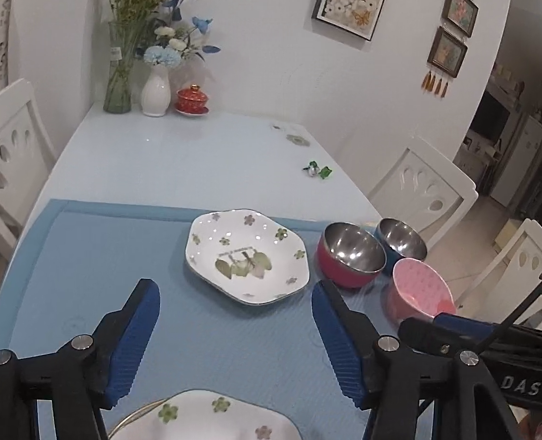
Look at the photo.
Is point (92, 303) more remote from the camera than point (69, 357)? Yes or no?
Yes.

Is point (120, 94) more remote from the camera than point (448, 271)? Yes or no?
No.

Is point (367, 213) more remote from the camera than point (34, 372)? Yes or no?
Yes.

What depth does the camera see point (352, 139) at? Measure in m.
~1.254 m.

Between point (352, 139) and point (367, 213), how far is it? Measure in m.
~0.645 m.

